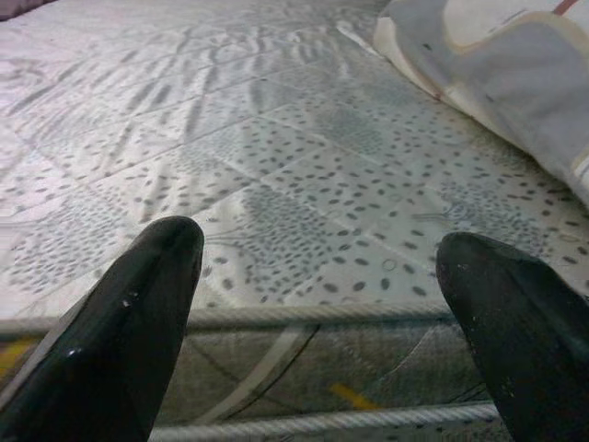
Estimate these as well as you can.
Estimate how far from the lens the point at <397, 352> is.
0.207 m
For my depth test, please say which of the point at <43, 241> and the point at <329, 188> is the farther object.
the point at <329, 188>
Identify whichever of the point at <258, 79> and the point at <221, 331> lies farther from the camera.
the point at <258, 79>
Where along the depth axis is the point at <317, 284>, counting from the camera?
0.224 m
